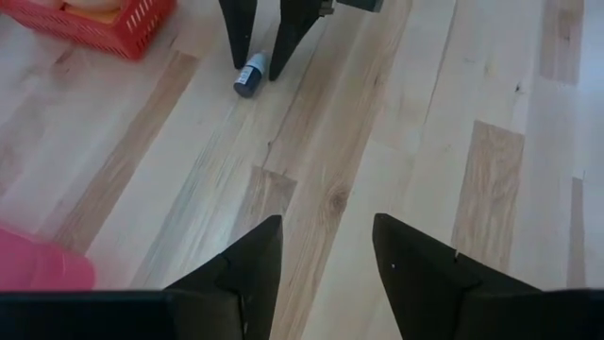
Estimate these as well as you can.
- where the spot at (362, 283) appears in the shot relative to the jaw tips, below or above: below
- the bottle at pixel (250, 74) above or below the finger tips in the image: above
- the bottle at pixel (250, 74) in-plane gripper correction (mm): left by 59 / up by 45
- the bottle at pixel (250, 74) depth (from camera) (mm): 275
